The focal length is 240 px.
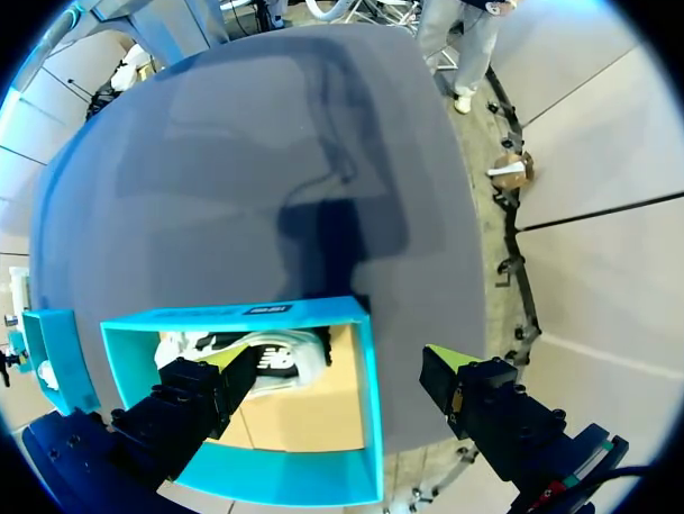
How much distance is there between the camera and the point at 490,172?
1.168 meters

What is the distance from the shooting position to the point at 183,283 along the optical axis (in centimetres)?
33.9

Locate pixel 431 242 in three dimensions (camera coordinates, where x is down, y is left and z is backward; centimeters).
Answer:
(-2.3, -14.4, -36.2)

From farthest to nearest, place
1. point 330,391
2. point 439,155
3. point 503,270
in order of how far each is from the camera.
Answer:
point 503,270 > point 439,155 > point 330,391

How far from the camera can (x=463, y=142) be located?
1216 mm

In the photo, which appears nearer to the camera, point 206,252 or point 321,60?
point 206,252

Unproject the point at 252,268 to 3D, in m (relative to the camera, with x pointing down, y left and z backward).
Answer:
(0.017, 0.138, -0.346)

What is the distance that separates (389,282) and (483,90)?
1907 mm

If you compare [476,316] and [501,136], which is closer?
[476,316]

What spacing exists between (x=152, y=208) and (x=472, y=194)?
600mm

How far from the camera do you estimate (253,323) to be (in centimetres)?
20.8

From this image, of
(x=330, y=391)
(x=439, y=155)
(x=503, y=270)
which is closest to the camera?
(x=330, y=391)

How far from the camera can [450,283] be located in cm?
36.1

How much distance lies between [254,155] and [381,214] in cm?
23.3

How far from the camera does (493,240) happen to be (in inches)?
46.96

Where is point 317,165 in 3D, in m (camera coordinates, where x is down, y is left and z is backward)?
(-0.146, 0.039, -0.360)

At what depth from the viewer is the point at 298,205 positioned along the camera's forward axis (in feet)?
1.165

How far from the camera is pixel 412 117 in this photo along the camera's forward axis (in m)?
0.374

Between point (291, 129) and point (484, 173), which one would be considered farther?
point (484, 173)

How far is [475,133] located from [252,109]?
146.0cm

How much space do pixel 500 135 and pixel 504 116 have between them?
240 millimetres

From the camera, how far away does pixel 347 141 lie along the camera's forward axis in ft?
1.196

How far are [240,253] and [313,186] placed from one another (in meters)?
0.155
